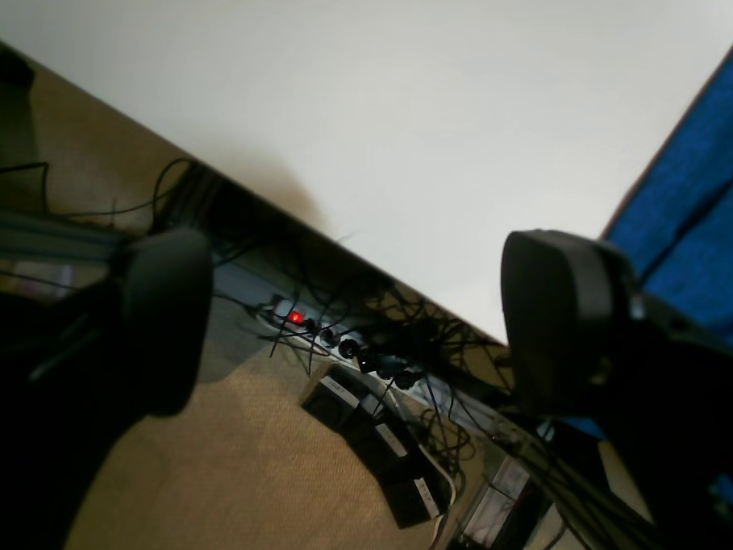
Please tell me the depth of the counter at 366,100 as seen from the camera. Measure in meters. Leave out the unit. 0.189
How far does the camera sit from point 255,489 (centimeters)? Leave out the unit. 94.0
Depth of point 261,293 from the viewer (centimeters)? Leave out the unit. 90.0
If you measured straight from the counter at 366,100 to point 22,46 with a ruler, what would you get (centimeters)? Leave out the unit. 15.3
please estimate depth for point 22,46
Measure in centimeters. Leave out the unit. 19.0
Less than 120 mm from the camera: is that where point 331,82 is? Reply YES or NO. NO
